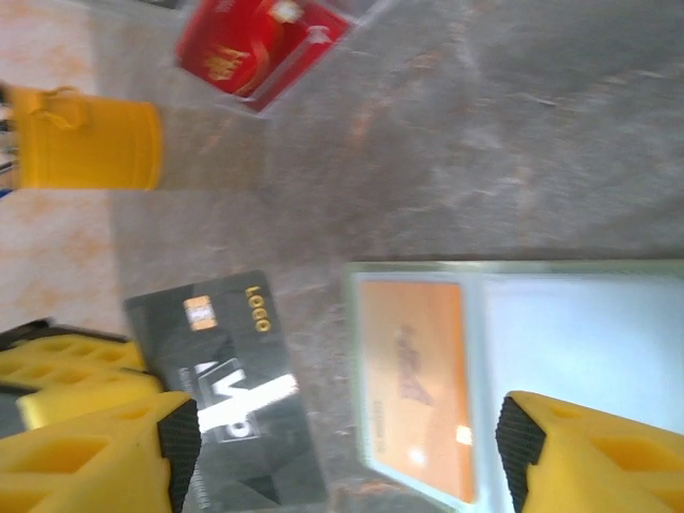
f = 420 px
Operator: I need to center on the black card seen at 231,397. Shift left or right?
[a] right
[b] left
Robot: [b]
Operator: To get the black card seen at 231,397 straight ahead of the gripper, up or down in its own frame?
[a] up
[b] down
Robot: [b]
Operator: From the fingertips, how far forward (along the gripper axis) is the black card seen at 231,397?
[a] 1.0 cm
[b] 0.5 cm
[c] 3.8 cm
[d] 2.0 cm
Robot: [c]
